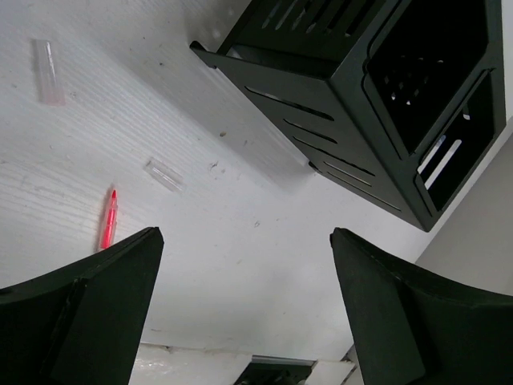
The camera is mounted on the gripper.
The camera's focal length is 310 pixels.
Operator: Tell me the sideways offset of the red pen relative to the end effector. No need to be exact.
Robot: Left by 102 millimeters.
Operator: Moving forward 110 millimeters along where it's aimed, does the hand stay short of the red pen?
Robot: No.
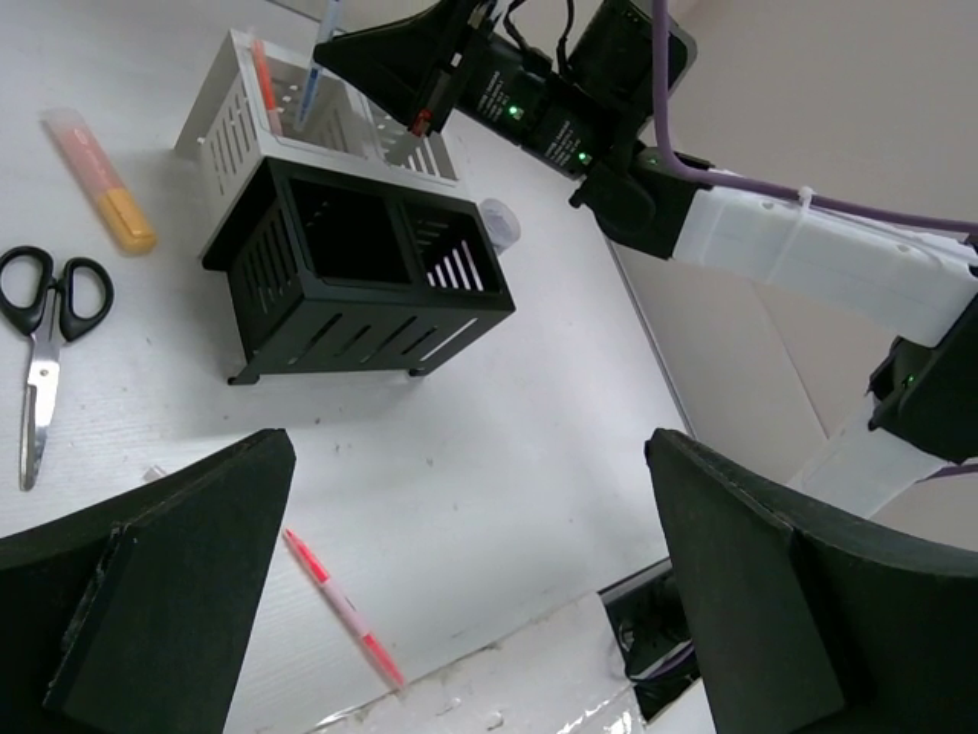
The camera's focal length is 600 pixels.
Operator: Tell me the sideways offset of the scissors relative to the end effector. No need to be exact.
Robot: Left by 276 millimeters.
Operator: Moving forward 80 millimeters along where it's aimed, does the hand stay short of the pen at (x=344, y=607)?
Robot: No.
